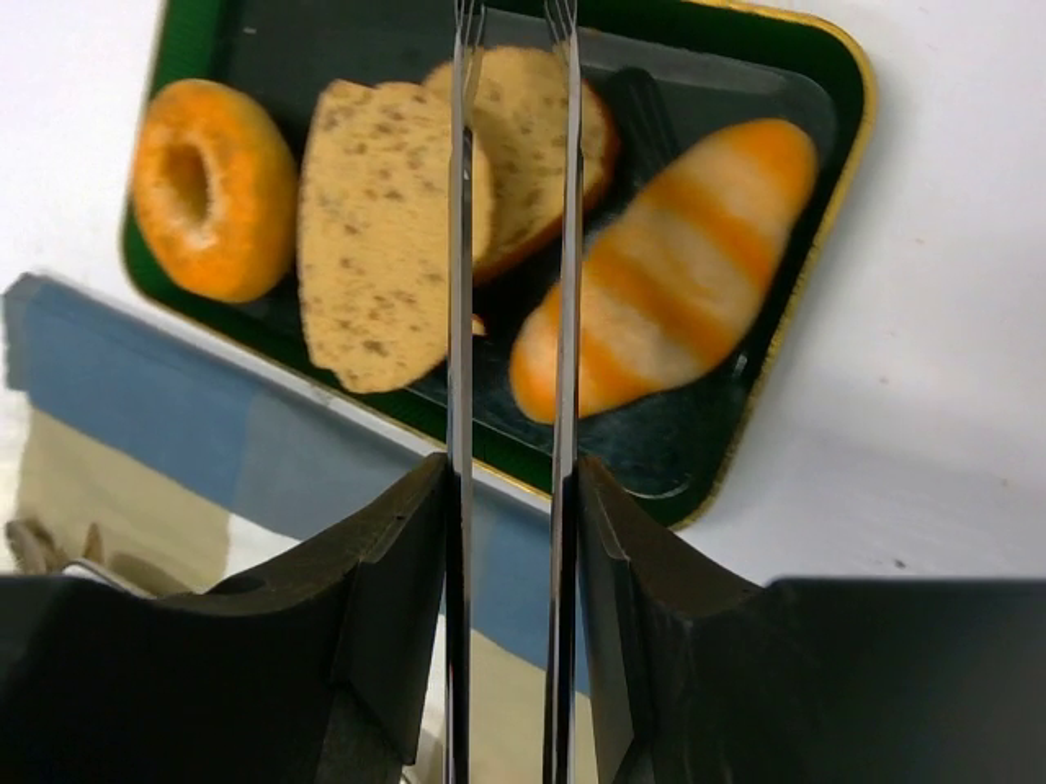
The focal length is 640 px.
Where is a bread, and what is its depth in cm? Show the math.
Pixel: (376, 172)
Endpoints: (372, 393), (376, 87)
Size in pixels = √((376 − 372)² + (393 − 87)²) = 306 px
Real size ≈ 10.8 cm
Distance = focal length × real size / size in pixels = 640 × 10.8 / 306 = 22.6 cm
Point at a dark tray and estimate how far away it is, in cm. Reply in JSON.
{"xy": [695, 69], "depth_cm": 22.8}
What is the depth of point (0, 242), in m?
0.394
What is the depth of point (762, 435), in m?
0.232
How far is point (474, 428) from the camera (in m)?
0.270
